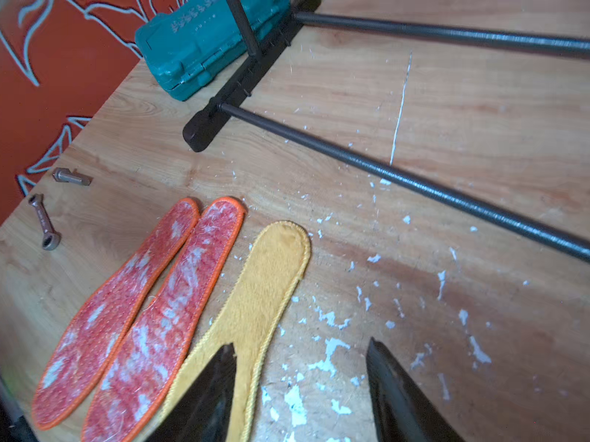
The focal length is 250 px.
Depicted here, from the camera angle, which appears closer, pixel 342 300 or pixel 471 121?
pixel 342 300

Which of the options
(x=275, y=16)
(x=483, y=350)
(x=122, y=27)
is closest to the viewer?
(x=483, y=350)

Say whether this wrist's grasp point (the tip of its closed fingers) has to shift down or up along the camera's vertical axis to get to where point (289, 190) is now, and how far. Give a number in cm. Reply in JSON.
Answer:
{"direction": "up", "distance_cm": 8.0}

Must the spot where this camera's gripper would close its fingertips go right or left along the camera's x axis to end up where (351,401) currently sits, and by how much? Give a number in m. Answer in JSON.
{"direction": "right", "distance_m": 0.038}

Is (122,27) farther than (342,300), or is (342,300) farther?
(122,27)

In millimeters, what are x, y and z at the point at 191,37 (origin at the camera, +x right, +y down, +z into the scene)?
(-156, -260, 374)

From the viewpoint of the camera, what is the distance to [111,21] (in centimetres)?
51.6

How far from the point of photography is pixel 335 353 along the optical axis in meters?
0.194

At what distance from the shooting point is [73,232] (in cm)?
35.7

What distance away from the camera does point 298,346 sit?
0.674 feet

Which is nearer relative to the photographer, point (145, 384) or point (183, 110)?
point (145, 384)

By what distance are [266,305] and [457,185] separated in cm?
19.9

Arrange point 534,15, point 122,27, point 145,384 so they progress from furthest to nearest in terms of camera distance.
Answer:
point 122,27 → point 534,15 → point 145,384

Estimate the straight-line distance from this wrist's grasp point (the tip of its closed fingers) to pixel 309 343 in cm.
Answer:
11.6

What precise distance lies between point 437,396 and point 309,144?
238mm

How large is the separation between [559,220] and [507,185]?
0.136 ft

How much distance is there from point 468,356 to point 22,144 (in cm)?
71.9

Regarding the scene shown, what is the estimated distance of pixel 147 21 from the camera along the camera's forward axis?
0.568 meters

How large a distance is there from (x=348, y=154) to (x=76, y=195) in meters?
0.419

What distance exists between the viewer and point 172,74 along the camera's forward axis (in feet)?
1.212

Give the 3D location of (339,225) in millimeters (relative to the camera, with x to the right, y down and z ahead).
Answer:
(43, 4, 237)

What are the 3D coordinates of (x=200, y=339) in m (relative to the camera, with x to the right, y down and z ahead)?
(-0.088, 0.103, 0.236)

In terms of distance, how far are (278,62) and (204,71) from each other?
0.118m

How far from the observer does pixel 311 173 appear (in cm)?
27.2

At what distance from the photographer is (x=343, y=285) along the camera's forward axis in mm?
213

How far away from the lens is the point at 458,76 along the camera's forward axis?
0.868 feet

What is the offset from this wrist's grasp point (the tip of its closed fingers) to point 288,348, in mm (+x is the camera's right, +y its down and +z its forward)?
(-8, 50, 111)
